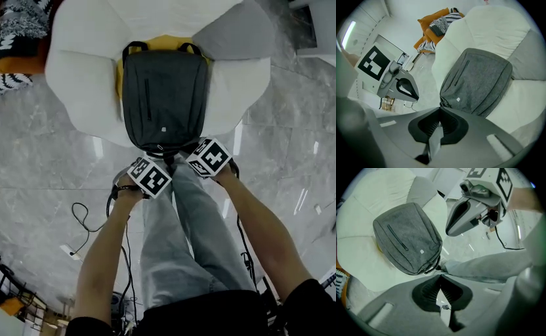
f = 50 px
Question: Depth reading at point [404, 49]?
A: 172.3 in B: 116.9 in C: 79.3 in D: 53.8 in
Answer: C

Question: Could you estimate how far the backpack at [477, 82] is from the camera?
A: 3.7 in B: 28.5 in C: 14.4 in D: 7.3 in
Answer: D

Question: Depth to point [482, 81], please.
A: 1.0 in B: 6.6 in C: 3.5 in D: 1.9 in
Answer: B

